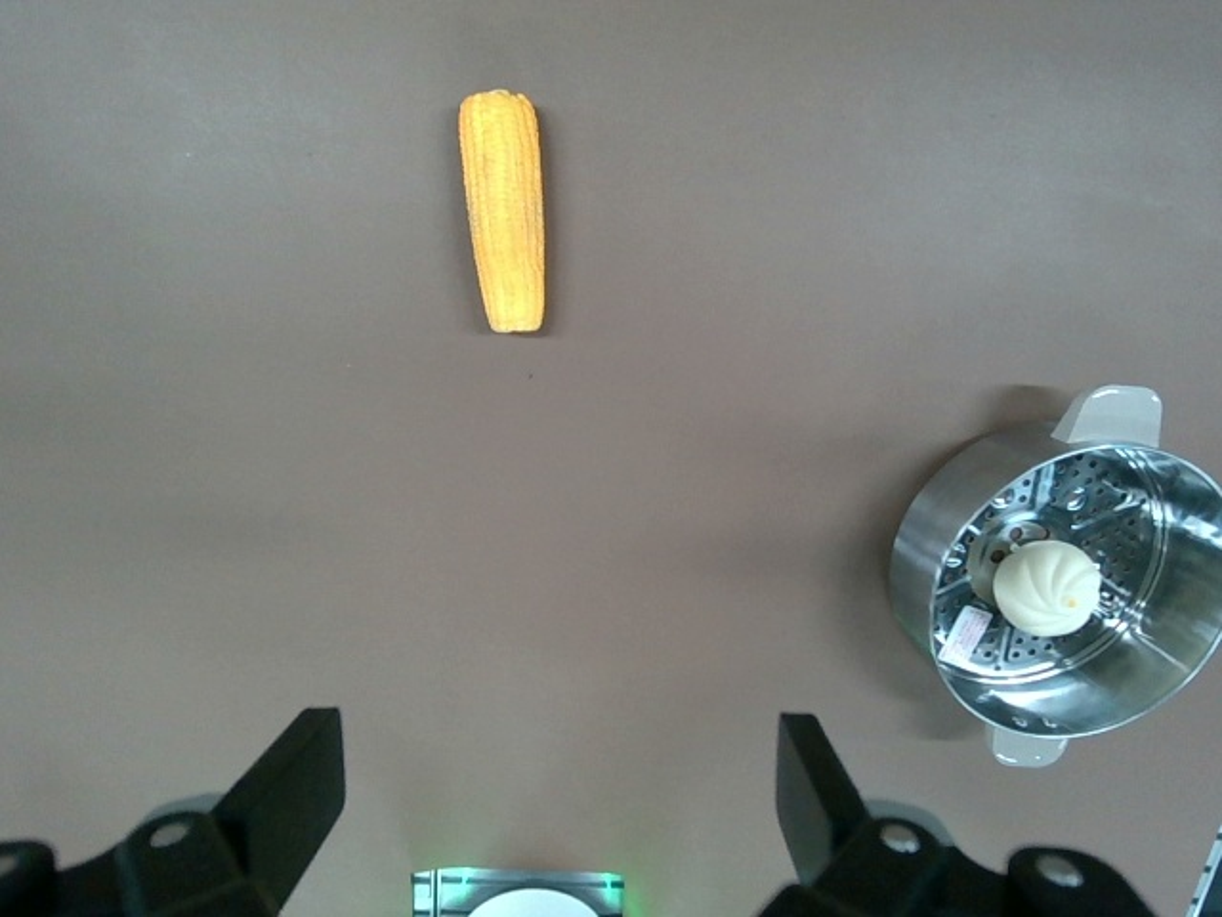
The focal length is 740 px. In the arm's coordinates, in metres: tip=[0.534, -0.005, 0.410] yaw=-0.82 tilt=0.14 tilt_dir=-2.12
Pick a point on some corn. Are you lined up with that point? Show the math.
Corn: pixel (499, 125)
Spot straight below the gripper: (574, 405)
Gap right in the image ≈ -0.042 m
Gap up in the image ≈ 0.190 m
Image right, in the arm's axes = (cos(yaw), sin(yaw)) = (cos(-0.82), sin(-0.82)) = (0.682, -0.731)
Image up, in the arm's axes = (-sin(yaw), cos(yaw)) = (0.731, 0.682)
Move = gap right × image right + gap up × image up = -0.042 × (0.682, -0.731) + 0.190 × (0.731, 0.682) = (0.110, 0.160) m
New position = tip + move = (0.534, -0.005) + (0.110, 0.160) = (0.644, 0.155) m
Length of the move = √(0.110² + 0.160²) = 0.194 m
Lined up (within 0.02 m)? 0.194 ≥ 0.02, so no
